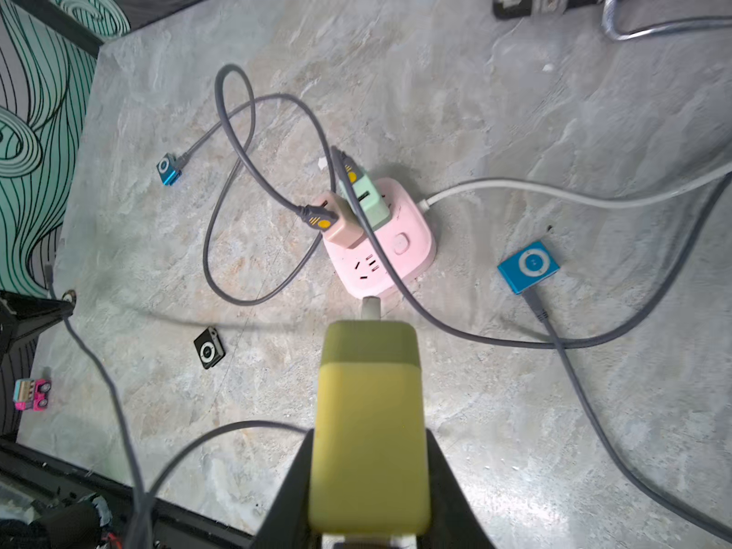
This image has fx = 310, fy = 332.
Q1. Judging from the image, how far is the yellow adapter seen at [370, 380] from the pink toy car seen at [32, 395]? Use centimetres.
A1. 68

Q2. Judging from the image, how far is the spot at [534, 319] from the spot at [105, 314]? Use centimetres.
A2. 56

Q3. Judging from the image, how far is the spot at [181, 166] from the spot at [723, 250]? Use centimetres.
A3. 60

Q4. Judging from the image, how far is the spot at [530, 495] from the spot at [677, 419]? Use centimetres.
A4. 12

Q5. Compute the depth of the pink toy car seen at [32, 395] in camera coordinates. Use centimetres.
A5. 48

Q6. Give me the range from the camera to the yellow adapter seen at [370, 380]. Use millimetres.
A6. 74

